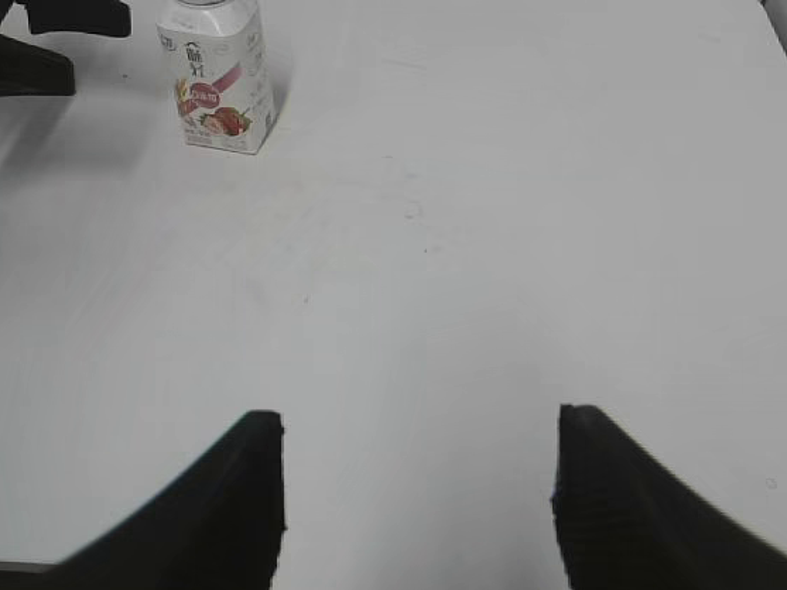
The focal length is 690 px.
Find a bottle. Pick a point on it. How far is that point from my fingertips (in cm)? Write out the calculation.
Where the fingertips would meet: at (423, 458), depth ≈ 12.1 cm
Bottle: at (211, 38), depth ≈ 42.1 cm
Ahead = object depth - fingertip depth = 42.1 - 12.1 = 30.0 cm
Right of the fingertips ≈ -13.1 cm
Down from the fingertips ≈ -19.1 cm
Distance = √(ahead² + right² + down²) = √(30.0² + (-13.1)² + (-19.1)²) = 37.9 cm
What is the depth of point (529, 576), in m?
0.339
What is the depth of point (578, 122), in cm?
54.9
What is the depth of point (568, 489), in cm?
11.3
